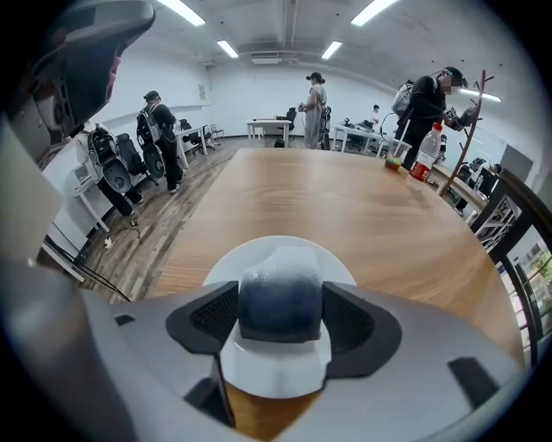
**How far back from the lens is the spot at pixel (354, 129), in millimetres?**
The spot at pixel (354, 129) sits about 2661 millimetres away.

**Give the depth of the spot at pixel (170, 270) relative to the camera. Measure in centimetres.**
It's roughly 13.4 centimetres from the lens.

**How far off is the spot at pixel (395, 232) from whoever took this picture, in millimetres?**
It's about 188 millimetres away.

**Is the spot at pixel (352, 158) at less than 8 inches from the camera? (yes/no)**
no

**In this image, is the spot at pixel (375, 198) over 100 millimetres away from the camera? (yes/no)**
yes

